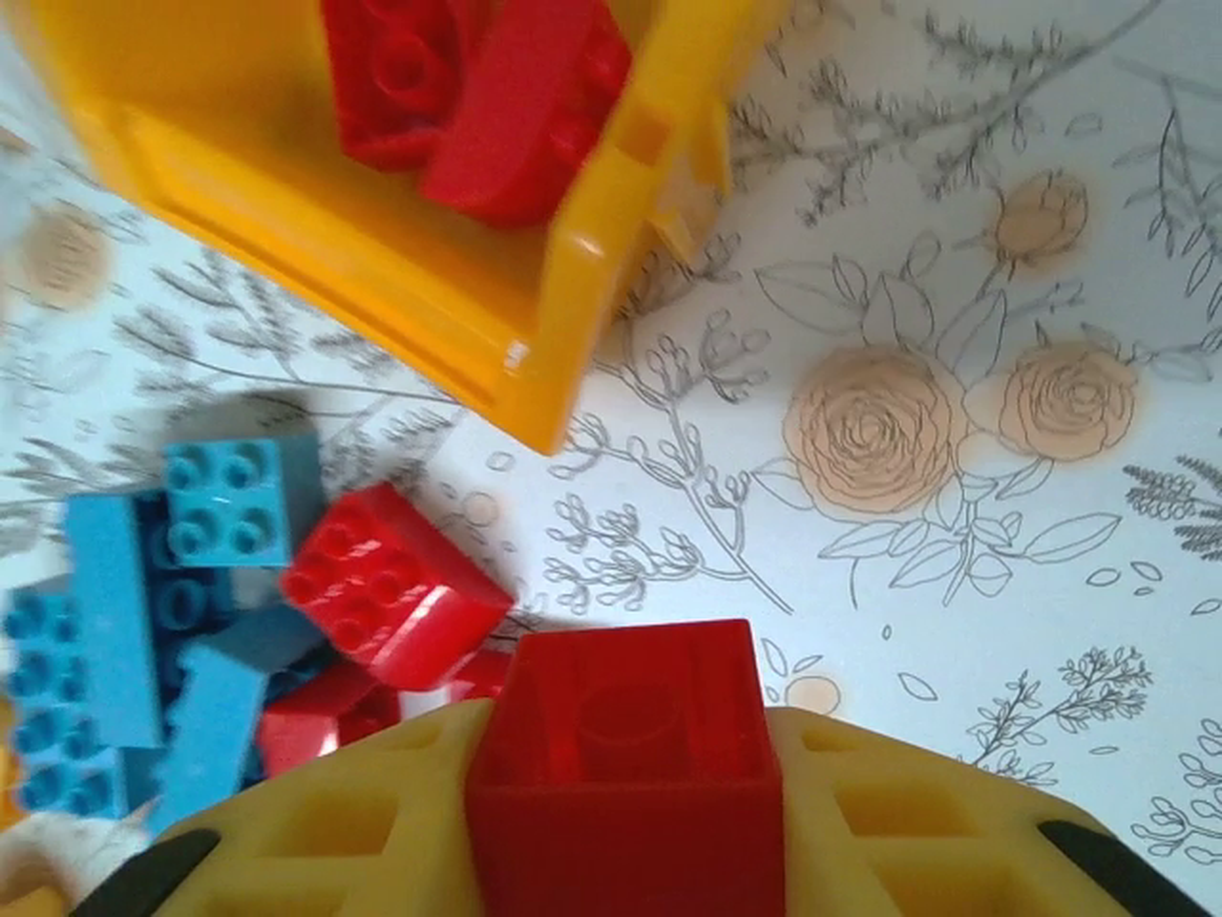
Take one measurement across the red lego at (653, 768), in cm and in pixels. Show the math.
Physical size ≈ 3.0 cm
Edge pixels: (470, 768), (778, 768)
Size in the image = 778 - 470 = 308 px
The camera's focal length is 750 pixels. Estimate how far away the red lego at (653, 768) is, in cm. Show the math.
Distance from the camera = focal length * physical size / size in the image = 750 * 3.0 / 308 = 7.3 cm
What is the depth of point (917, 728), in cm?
17.6
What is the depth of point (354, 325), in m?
0.157
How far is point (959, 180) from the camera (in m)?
0.160
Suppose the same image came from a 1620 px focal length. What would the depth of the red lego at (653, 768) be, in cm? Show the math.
Distance from the camera = focal length * physical size / size in the image = 1620 * 3.0 / 308 = 15.8 cm
